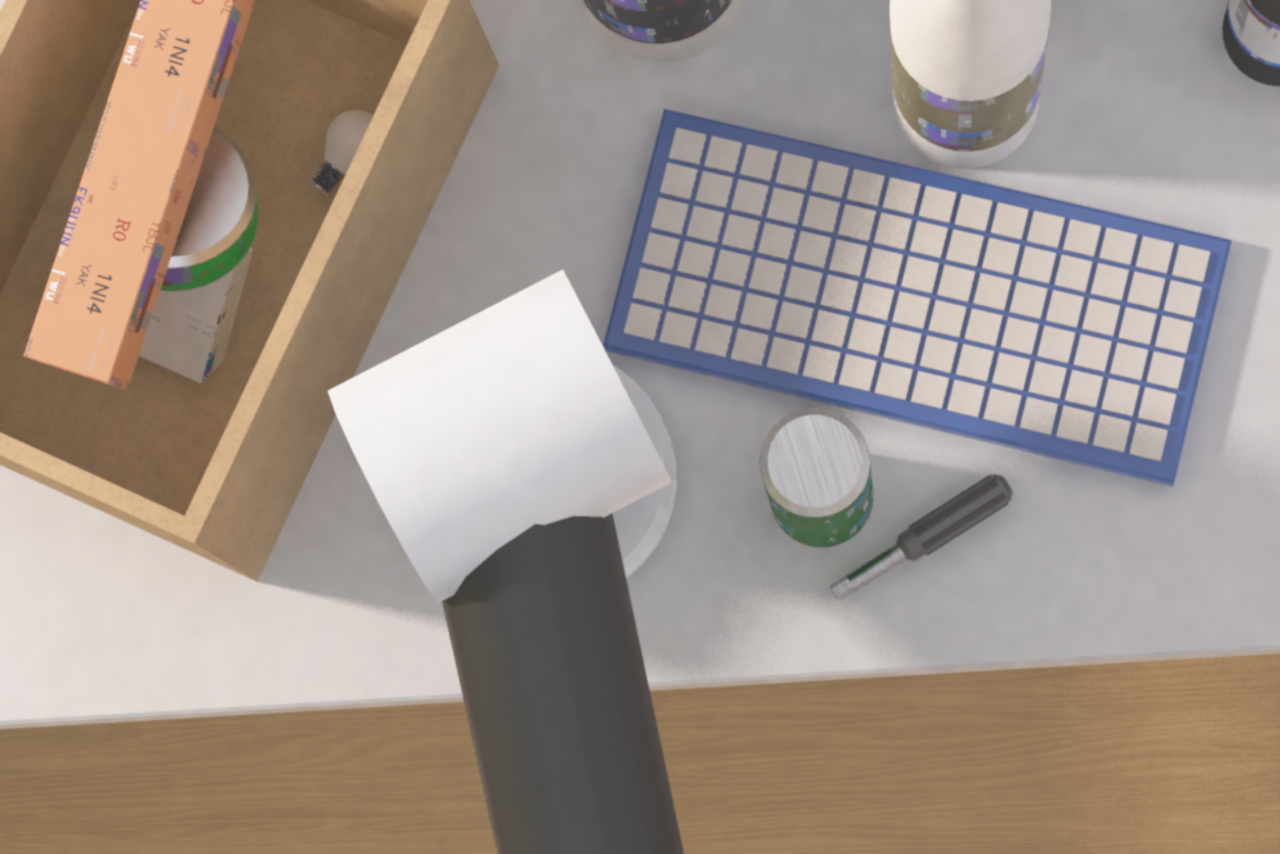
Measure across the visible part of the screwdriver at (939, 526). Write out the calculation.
Real size ~ 10.4 cm
Endpoints: (834, 593), (1007, 484)
Apparent size = sqrt((1007 - 834)**2 + (593 - 484)**2) = 204 px
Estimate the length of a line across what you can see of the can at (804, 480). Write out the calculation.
Real size ~ 5.1 cm
Endpoints: (765, 488), (870, 467)
Apparent size = sqrt((870 - 765)**2 + (488 - 467)**2) = 107 px
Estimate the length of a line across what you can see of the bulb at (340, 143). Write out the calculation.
Real size ~ 4.6 cm
Endpoints: (319, 189), (356, 110)
Apparent size = sqrt((356 - 319)**2 + (189 - 110)**2) = 87 px
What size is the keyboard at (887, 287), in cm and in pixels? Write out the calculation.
Real size ~ 30.0 cm
Endpoints: (633, 227), (1202, 363)
Apparent size = sqrt((1202 - 633)**2 + (363 - 227)**2) = 585 px
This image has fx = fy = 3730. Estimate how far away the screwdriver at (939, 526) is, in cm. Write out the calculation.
Distance from the camera = focal length * real size / apparent size = 3730 * 10.4 / 204 = 190.2 cm
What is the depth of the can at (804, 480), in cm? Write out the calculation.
Distance from the camera = focal length * real size / apparent size = 3730 * 5.1 / 107 = 177.8 cm
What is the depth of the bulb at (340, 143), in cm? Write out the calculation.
Distance from the camera = focal length * real size / apparent size = 3730 * 4.6 / 87 = 197.2 cm
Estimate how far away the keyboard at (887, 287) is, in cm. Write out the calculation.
Distance from the camera = focal length * real size / apparent size = 3730 * 30.0 / 585 = 191.3 cm
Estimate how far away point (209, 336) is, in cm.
191.6
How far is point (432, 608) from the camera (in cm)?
192.9
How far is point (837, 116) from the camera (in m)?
1.951
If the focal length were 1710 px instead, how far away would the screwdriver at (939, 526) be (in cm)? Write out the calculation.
Distance from the camera = focal length * real size / apparent size = 1710 * 10.4 / 204 = 87.2 cm
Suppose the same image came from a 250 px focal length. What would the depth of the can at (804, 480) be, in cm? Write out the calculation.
Distance from the camera = focal length * real size / apparent size = 250 * 5.1 / 107 = 11.9 cm
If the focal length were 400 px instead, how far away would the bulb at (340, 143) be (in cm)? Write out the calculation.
Distance from the camera = focal length * real size / apparent size = 400 * 4.6 / 87 = 21.1 cm
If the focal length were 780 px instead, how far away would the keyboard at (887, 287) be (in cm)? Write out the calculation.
Distance from the camera = focal length * real size / apparent size = 780 * 30.0 / 585 = 40.0 cm
